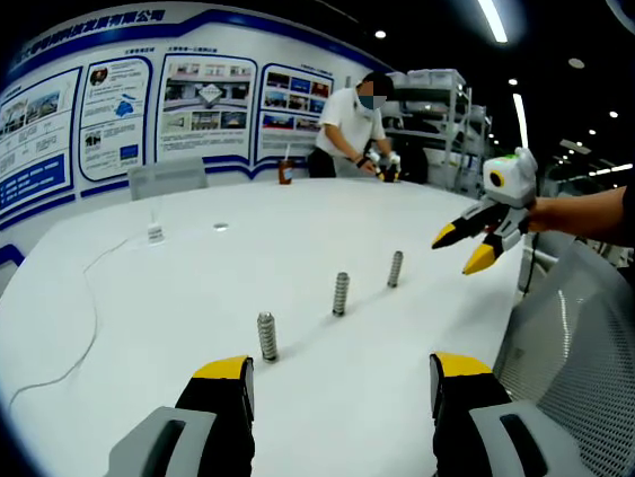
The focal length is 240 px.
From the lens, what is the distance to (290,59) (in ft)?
6.51

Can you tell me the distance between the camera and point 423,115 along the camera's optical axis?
2439 millimetres

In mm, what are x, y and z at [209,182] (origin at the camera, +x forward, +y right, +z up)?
(2033, -1017, 529)

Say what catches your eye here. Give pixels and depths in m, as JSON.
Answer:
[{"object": "person", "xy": [351, 121], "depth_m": 1.404}]

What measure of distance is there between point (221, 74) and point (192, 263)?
2.12m

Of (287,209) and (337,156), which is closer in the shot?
(287,209)

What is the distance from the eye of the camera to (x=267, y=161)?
2338 millimetres

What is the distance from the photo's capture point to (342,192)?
1.07 meters

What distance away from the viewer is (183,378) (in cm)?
17.5

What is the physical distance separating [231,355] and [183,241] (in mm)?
336

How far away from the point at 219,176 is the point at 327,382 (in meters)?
2.23

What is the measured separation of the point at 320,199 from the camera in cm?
89.8

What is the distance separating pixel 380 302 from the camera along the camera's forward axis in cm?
31.8

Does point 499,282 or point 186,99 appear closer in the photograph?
point 499,282

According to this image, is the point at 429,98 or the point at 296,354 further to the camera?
the point at 429,98

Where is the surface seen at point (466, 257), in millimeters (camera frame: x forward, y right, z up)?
(484, 350, -43)

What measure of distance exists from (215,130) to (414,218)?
1925 mm

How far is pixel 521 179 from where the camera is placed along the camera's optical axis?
0.22 m
